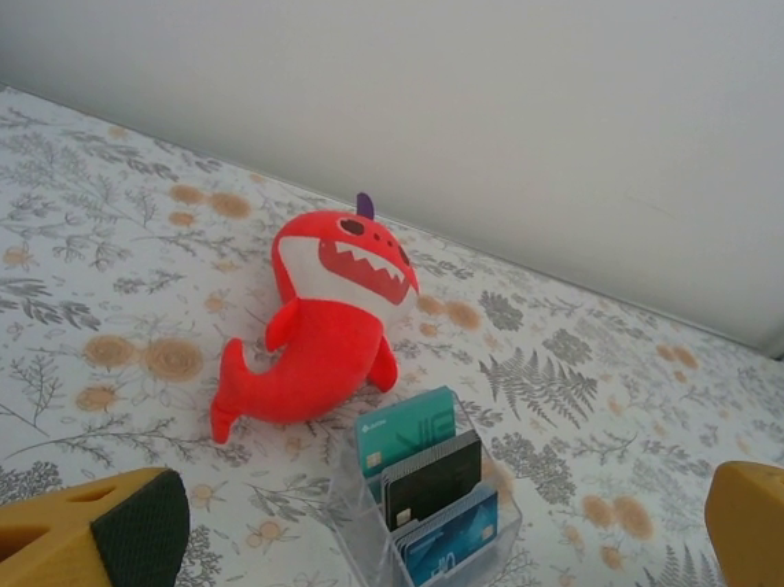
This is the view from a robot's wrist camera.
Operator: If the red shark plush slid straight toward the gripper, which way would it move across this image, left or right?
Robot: Right.
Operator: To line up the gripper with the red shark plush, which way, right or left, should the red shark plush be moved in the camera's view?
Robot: Right.
